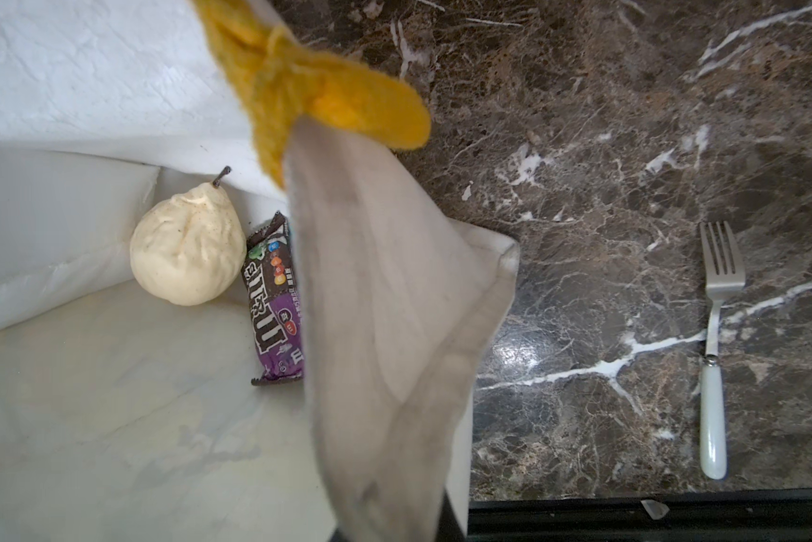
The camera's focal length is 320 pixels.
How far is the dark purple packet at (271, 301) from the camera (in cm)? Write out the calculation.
True span ≈ 11.9 cm
Opposite edges: (265, 226), (279, 383)
Apparent span = √((279 − 265)² + (383 − 226)²) = 158 px
Distance = focal length × true span ÷ apparent span = 320 × 11.9 ÷ 158 = 24.1 cm
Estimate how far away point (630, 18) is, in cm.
21.9
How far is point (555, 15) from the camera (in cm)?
22.6
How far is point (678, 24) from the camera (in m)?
0.216
